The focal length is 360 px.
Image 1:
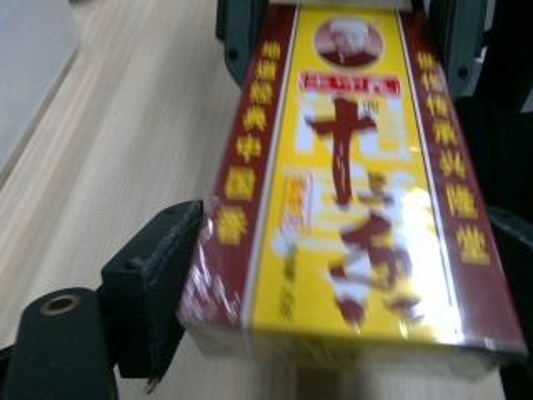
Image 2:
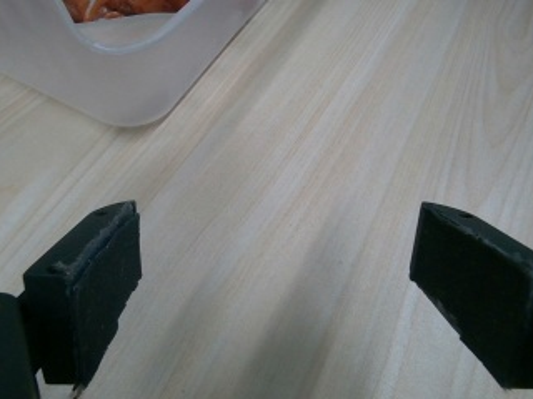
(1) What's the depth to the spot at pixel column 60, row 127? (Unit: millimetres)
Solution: ~158 millimetres
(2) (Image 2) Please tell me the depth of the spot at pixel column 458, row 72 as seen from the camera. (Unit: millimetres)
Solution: ~207 millimetres
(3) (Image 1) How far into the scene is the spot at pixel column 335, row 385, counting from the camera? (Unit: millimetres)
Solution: ~128 millimetres
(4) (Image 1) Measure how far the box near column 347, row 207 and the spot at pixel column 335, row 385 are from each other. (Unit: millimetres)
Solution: ~85 millimetres
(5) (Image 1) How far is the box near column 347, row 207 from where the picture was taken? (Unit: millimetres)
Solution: ~74 millimetres
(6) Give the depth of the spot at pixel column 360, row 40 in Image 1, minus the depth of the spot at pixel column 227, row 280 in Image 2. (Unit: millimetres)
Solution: -21 millimetres
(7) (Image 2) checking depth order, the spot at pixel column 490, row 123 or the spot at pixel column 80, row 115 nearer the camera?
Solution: the spot at pixel column 80, row 115
